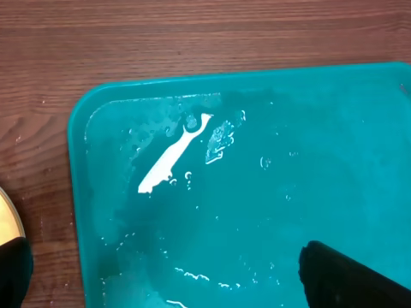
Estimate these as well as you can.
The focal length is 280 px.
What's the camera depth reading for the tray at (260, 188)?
Approximately 0.298 meters.
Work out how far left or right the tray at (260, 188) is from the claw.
Right by 0.100 meters.
